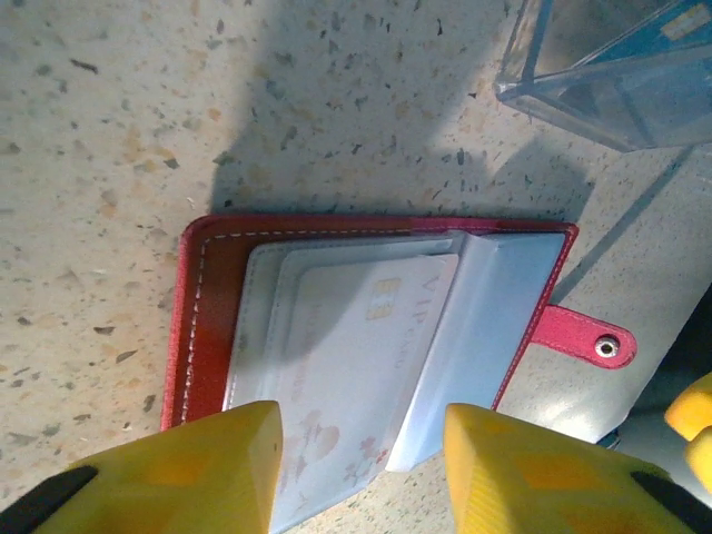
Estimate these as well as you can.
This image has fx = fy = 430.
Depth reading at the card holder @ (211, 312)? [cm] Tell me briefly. Somewhere near 8.1 cm.
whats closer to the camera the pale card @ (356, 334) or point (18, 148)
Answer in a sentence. Point (18, 148) is nearer the lens.
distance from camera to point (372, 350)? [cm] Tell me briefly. 11.7 cm.
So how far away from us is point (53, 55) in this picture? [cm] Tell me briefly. Close to 5.7 cm.
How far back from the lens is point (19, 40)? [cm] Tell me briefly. 5.4 cm from the camera.
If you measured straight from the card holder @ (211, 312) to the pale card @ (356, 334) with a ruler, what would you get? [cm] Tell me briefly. Approximately 4.0 cm.
